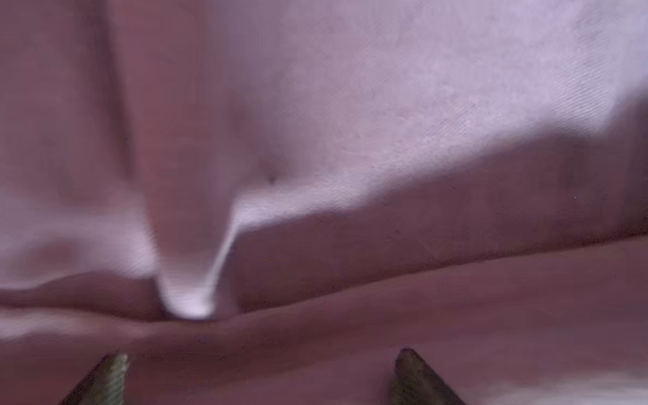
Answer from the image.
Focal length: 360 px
Judging by eye, point 170,277 is 11 centimetres from the camera.
The distance between the lens and point 387,93 is 12 centimetres.
Of point 421,39 and point 245,8, the one nearer the lens is point 245,8.
